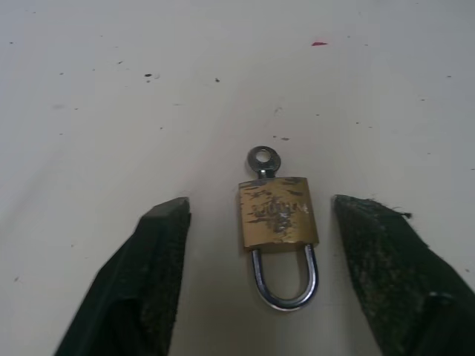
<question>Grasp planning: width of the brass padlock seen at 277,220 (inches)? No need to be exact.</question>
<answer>Around 1 inch across.</answer>
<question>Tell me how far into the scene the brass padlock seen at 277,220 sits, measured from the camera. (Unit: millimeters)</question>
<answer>The depth is 91 millimeters.</answer>
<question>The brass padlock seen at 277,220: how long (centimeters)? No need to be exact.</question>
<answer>6 centimeters, roughly.</answer>
